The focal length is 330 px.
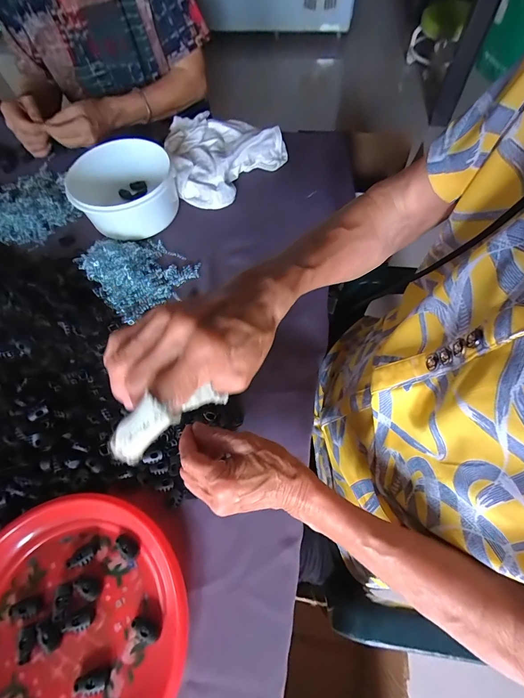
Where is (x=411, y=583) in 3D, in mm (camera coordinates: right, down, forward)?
(116, 181, 253)

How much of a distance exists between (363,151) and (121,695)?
1.266 m

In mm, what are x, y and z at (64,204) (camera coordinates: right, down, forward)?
(-344, -253, 573)

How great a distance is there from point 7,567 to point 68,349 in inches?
9.47

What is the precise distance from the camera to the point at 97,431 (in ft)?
1.264

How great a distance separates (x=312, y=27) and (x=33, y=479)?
8.554ft

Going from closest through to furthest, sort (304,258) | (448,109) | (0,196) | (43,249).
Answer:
(304,258), (43,249), (0,196), (448,109)

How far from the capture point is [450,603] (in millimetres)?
242

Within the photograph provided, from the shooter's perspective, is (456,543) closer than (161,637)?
Yes

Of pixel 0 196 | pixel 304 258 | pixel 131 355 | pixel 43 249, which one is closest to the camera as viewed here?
pixel 131 355

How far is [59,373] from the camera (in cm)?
41.5

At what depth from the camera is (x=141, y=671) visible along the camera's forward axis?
29.8cm

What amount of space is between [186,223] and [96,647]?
55.3 centimetres

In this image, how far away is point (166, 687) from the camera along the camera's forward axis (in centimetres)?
28.1

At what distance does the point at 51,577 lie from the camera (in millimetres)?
336

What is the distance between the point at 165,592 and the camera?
32.0 centimetres

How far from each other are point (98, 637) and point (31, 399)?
259 millimetres

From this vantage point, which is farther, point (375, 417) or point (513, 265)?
point (375, 417)

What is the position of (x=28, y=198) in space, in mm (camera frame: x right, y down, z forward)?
(-405, -261, 568)

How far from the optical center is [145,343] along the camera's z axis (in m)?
0.201

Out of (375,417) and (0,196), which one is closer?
(375,417)

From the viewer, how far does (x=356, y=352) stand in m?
0.437

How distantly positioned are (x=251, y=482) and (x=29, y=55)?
0.953m
